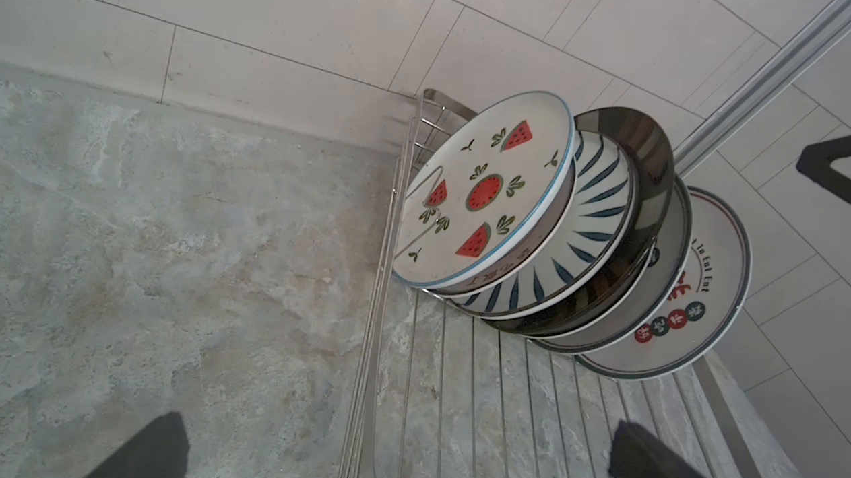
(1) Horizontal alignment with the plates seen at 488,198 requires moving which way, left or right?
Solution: Right, that's it.
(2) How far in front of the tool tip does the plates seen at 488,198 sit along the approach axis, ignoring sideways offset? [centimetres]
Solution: It's 28.4 cm.
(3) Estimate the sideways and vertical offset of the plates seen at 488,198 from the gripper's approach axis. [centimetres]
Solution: Move 8.3 cm right and 10.3 cm down.
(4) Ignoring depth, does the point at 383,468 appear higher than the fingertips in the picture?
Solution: No.
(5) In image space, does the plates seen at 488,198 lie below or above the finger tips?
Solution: The plates seen at 488,198 appears above the finger tips in the photo.
